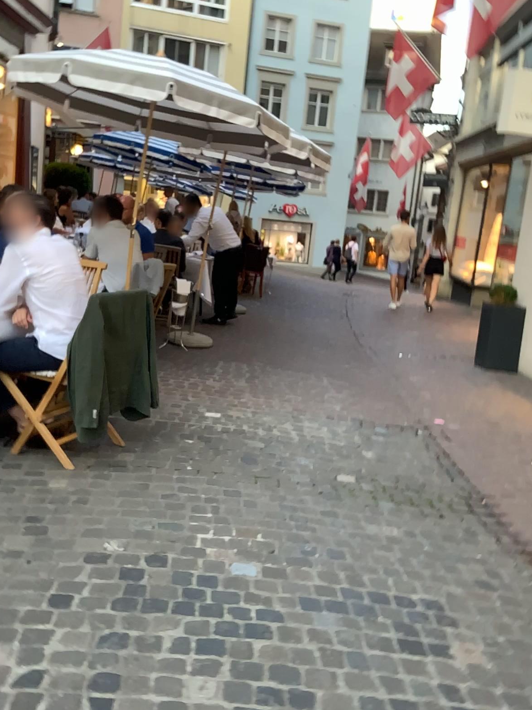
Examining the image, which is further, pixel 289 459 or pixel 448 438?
pixel 448 438

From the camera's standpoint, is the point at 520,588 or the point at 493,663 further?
the point at 520,588

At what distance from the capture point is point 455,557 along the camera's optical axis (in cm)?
322

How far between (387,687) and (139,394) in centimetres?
224

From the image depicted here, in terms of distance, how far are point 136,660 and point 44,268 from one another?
7.11ft

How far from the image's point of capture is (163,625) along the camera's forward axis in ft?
7.81

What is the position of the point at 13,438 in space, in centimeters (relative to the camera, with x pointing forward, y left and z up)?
(380, 131, -43)

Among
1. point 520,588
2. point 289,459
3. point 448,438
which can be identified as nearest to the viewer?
point 520,588

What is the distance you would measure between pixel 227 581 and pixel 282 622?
29cm

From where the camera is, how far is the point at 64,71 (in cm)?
429

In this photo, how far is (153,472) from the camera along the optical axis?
3.65 meters

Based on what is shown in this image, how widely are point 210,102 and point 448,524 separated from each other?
9.08 feet

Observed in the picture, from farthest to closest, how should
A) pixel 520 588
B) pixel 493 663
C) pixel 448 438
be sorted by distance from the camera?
pixel 448 438
pixel 520 588
pixel 493 663

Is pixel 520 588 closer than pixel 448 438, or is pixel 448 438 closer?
pixel 520 588

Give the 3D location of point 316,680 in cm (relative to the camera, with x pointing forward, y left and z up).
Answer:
(222, -15, -97)

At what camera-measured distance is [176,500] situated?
11.0 feet

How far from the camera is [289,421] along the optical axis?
4.88m

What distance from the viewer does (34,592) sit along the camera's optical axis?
249 centimetres

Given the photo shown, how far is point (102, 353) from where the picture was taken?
3.69 m

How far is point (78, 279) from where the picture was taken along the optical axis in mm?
3847

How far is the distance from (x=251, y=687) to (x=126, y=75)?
11.1ft

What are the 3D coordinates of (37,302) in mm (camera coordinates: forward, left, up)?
(3722, 1171, 268)

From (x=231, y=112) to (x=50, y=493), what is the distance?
2.53 meters
